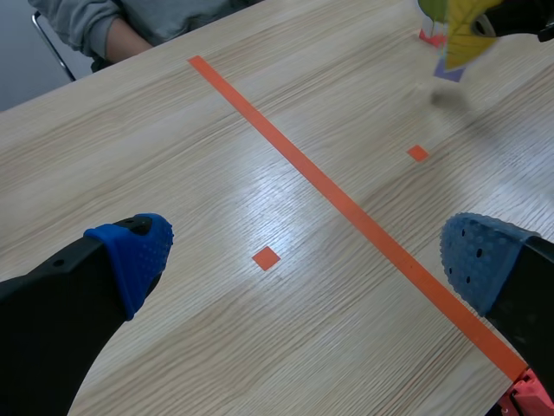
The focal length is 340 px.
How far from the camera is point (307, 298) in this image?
0.308 metres

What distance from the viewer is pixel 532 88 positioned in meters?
0.427

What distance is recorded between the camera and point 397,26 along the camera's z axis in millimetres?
502

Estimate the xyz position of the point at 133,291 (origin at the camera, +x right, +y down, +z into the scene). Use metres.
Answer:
(-0.040, 0.021, 0.093)

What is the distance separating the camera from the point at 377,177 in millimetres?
371

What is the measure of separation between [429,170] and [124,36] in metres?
0.590

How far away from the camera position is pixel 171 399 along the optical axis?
0.893ft

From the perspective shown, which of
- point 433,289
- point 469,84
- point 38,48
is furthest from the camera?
point 38,48

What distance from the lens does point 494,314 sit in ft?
0.287

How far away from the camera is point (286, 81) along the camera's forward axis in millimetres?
451

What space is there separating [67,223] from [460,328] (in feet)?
1.302

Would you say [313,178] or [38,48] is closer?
[313,178]

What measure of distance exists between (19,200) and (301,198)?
31.4 centimetres

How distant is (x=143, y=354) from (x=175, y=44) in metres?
0.430

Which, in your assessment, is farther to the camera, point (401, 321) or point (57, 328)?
point (401, 321)

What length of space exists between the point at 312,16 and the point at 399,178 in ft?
1.039

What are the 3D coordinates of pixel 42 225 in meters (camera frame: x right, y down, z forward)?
(-0.252, 0.012, 0.357)

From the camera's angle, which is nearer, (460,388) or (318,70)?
(460,388)

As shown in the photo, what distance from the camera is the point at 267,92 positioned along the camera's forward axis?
0.444m

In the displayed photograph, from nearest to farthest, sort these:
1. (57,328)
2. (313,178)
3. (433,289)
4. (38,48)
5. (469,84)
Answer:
1. (57,328)
2. (433,289)
3. (313,178)
4. (469,84)
5. (38,48)

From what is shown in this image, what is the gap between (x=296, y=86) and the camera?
0.447 meters

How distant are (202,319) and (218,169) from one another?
166 millimetres

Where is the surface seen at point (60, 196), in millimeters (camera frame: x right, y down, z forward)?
(-245, -20, 376)
